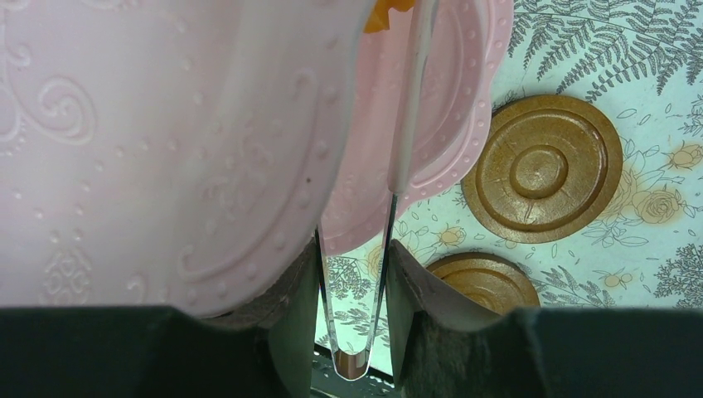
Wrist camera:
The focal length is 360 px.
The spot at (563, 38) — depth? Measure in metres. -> Approximately 0.236 m.
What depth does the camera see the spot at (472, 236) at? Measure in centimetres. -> Approximately 28.7 cm.
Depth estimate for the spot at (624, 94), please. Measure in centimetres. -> Approximately 24.3 cm.
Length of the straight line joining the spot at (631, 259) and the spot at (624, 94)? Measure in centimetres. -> Approximately 12.9 cm.
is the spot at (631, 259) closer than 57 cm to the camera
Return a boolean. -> True
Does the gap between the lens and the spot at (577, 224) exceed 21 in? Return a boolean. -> False
